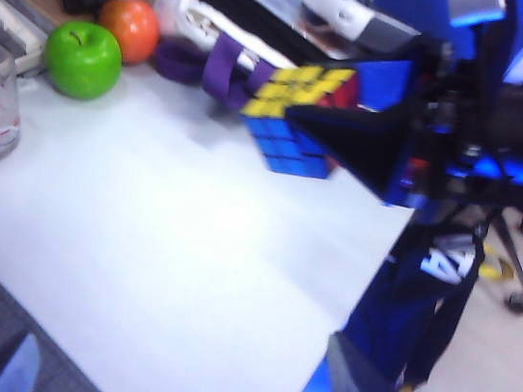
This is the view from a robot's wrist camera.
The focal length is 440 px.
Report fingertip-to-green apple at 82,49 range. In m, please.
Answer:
0.415
